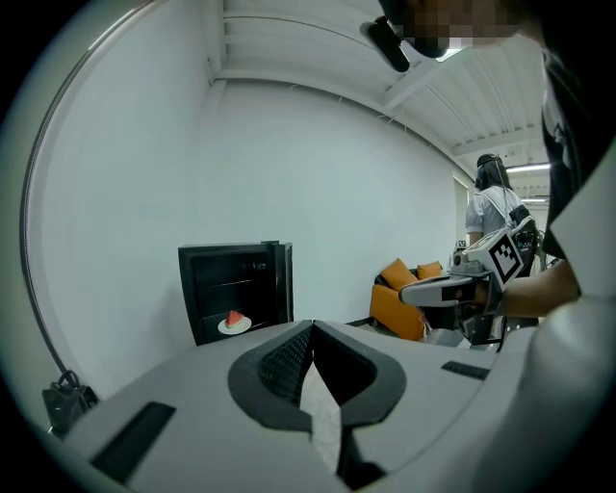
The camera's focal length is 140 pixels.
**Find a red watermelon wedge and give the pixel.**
(233, 324)

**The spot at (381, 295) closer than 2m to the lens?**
yes

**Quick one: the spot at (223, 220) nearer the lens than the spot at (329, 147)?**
yes

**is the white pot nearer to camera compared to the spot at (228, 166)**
can't see any white pot

